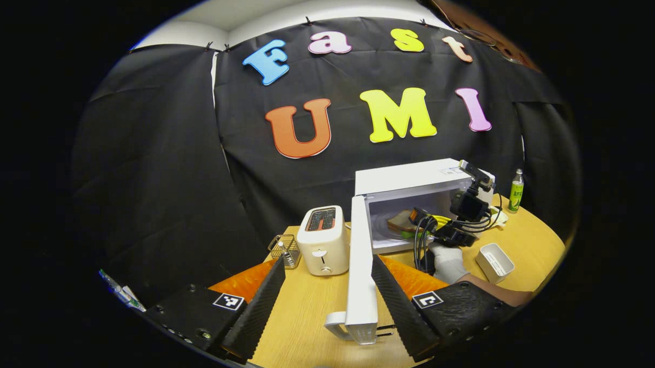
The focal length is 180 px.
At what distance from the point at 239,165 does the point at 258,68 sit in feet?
1.909

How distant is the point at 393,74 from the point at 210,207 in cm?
108.0

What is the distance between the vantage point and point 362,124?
701mm

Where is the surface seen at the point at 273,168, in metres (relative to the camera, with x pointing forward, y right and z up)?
(0.738, -0.242, 0.081)

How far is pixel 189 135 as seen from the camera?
52.5 cm

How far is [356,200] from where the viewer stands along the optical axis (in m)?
0.358

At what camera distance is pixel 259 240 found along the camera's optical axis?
798mm

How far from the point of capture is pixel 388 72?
62.5 cm

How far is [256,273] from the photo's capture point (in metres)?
0.104

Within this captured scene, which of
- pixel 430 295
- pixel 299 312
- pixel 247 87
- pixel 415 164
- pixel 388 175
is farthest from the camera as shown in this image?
pixel 247 87

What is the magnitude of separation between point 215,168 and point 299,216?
46.6cm

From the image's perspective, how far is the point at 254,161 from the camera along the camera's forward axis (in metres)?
0.720

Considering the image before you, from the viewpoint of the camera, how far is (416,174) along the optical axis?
17.38 inches

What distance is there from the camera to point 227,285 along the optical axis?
8.1 cm

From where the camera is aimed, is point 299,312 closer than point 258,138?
Yes

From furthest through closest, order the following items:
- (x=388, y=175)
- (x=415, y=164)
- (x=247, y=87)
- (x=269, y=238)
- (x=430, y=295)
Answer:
(x=269, y=238)
(x=247, y=87)
(x=415, y=164)
(x=388, y=175)
(x=430, y=295)

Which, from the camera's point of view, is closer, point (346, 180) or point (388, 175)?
point (388, 175)

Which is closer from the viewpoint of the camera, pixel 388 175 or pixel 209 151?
pixel 388 175

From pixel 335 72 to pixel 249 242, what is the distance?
1015 mm

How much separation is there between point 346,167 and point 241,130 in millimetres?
523

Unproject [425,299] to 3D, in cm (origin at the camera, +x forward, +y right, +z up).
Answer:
(6.0, 5.1, -6.9)

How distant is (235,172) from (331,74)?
68.0 cm

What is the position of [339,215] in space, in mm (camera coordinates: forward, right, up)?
(470, 32, -98)
